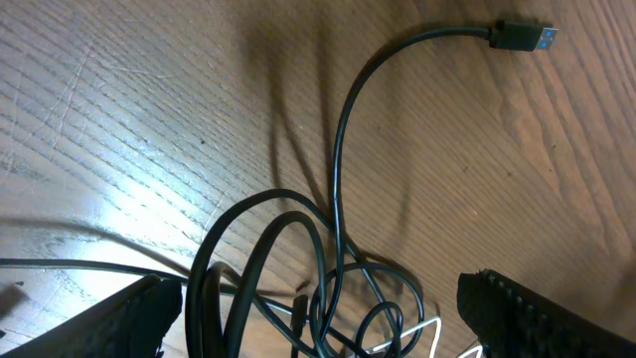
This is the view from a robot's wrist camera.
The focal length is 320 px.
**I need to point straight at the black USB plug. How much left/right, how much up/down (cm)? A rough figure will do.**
right 11 cm and up 7 cm

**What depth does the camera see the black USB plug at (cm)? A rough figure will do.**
about 18 cm

